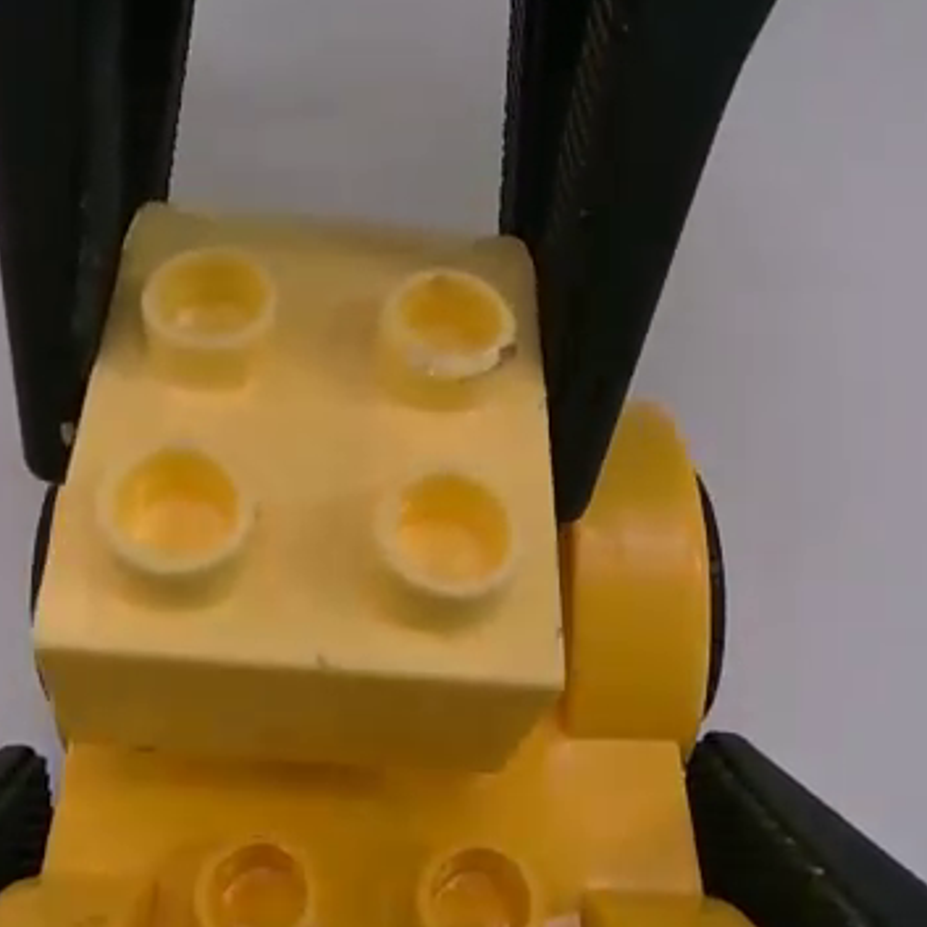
Is the gap between the fingertips and the yellow block at (305, 563) smaller than 2.5 centimetres? Yes or no?
No
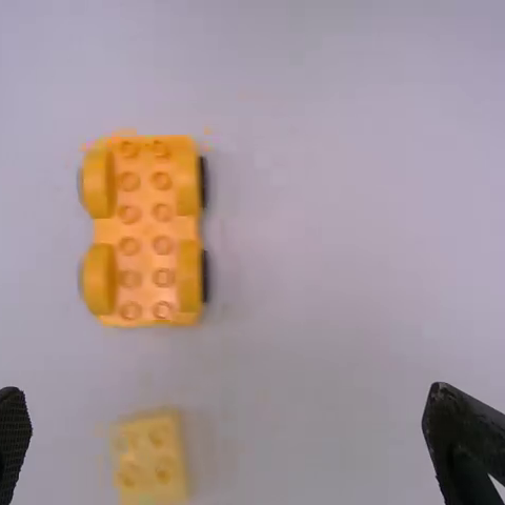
Is the gap between the fingertips and the studded yellow block at (140, 183) smaller than 20 centimetres? Yes or no?
Yes
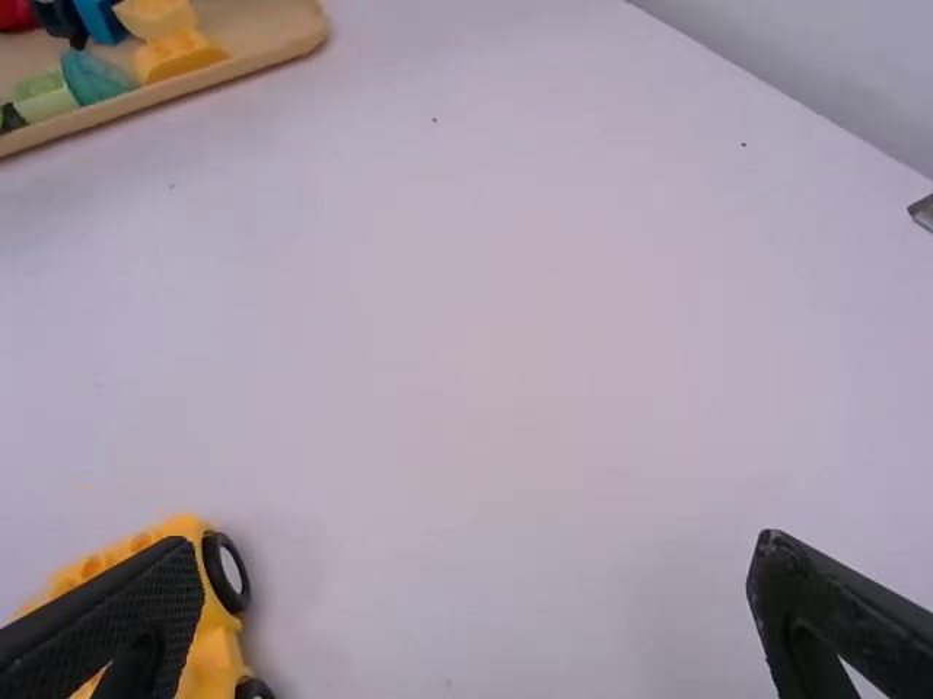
Is the gap between the fingertips and the small block at (44, 95) smaller than 30 centimetres? Yes or no?
No
